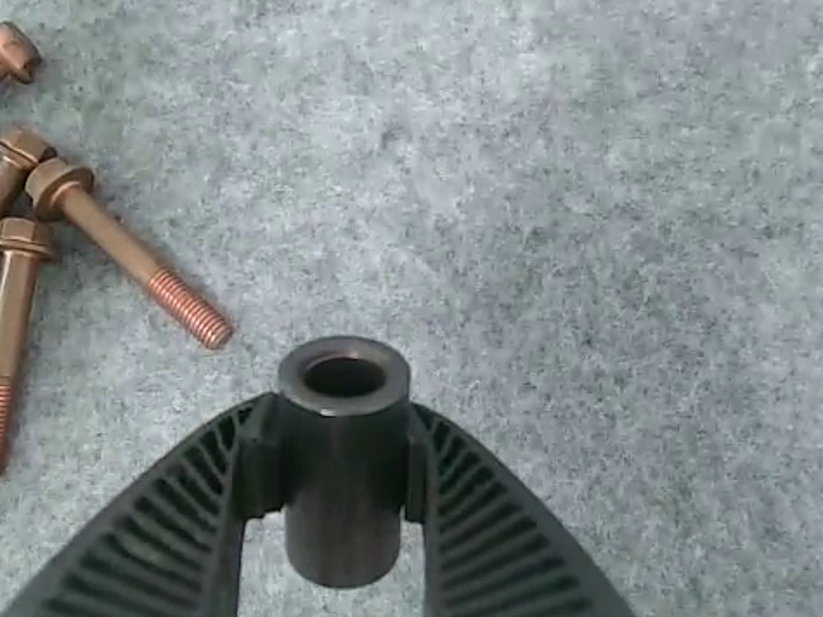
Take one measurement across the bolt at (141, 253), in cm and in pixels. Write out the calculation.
Actual span: about 7.1 cm
Endpoints: (33, 170), (225, 318)
Span in pixels = sqrt((225 - 33)^2 + (318 - 170)^2) = 242 px
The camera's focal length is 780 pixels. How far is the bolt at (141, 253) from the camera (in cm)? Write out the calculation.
Depth = focal length * actual span / span in pixels = 780 * 7.1 / 242 = 22.9 cm
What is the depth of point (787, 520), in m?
0.198
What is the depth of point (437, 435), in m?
0.121
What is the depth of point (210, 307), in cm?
22.4
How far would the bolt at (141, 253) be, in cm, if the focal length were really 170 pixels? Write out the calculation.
Depth = focal length * actual span / span in pixels = 170 * 7.1 / 242 = 5.0 cm
